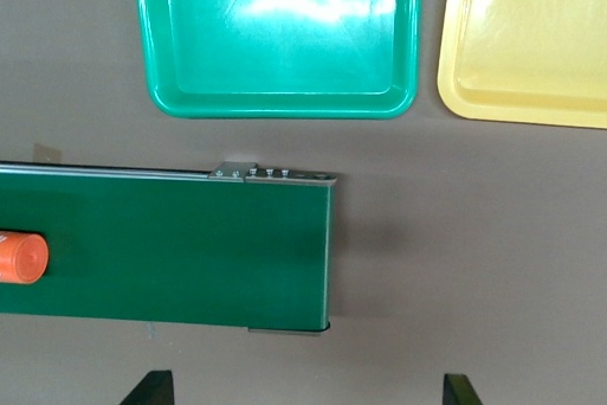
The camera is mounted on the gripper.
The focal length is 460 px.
> Which side of the image would the orange cylinder at (6, 257) move toward on its way to the yellow tray at (574, 27), the left or the right?
Right.
> When the orange cylinder at (6, 257) is moved to the green tray at (264, 24), does it go right or left in the photo?
Right.
> in the photo, does the orange cylinder at (6, 257) have to go down or up to get to the green tray at (264, 24)?
Up.
> Moving the yellow tray at (574, 27) toward the orange cylinder at (6, 257): up or down, as seen in the picture?
Down.
